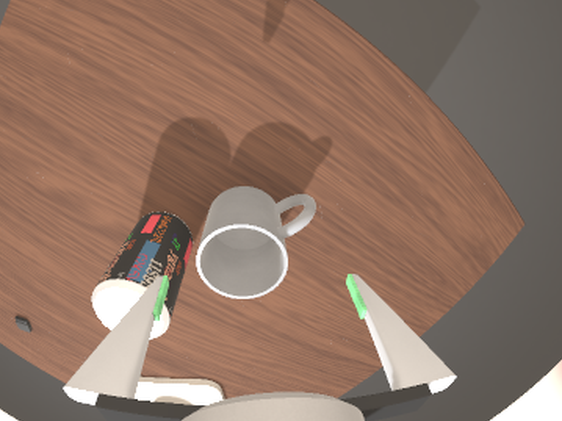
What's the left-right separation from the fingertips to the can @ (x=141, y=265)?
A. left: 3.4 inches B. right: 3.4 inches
A
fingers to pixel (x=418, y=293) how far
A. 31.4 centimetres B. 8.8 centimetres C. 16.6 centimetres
A
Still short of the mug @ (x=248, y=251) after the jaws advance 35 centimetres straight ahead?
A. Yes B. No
B
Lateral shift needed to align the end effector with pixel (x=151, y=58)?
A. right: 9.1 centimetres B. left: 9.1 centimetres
B
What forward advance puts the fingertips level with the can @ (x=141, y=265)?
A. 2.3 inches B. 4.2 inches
A
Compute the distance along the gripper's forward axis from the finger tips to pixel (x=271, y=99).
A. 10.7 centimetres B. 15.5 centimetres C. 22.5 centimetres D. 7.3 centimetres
B
